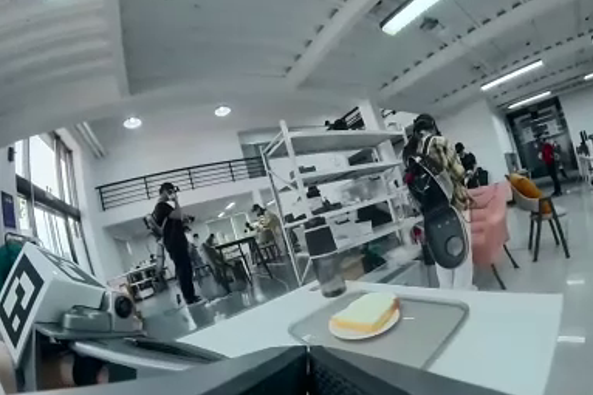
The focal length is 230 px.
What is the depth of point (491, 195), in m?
2.000
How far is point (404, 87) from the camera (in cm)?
348.3
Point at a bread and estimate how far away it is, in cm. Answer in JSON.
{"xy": [364, 313], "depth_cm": 46.4}
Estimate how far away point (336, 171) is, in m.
2.463
